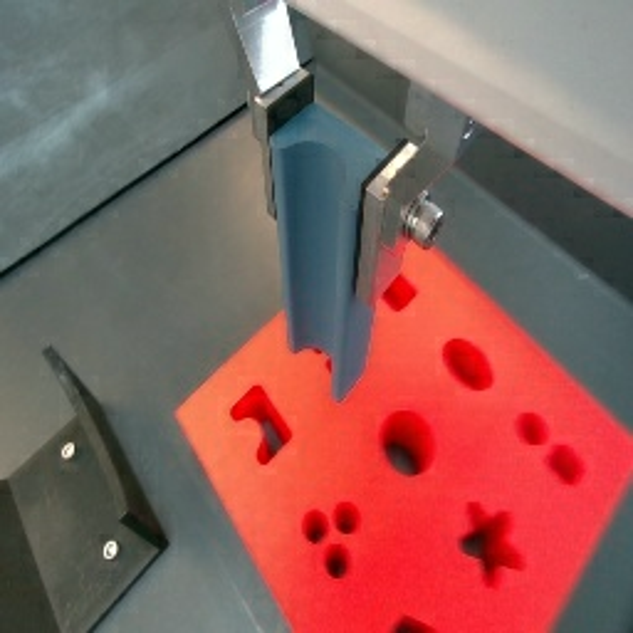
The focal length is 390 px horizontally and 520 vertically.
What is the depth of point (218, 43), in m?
0.48
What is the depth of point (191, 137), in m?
0.47
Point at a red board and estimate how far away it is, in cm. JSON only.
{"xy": [466, 483], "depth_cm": 24.7}
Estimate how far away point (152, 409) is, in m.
0.33
